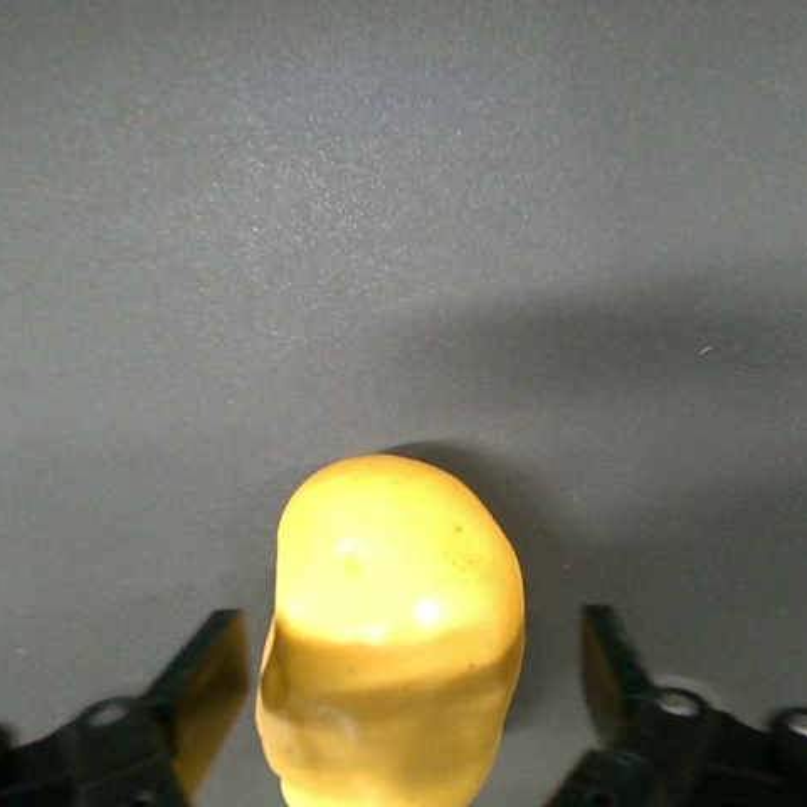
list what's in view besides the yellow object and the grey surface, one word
Gripper
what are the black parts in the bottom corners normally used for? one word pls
Grasping
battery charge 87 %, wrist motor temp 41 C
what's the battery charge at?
87 %
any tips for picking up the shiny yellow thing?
Grip gently by its sides
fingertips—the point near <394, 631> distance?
about 42 millimeters
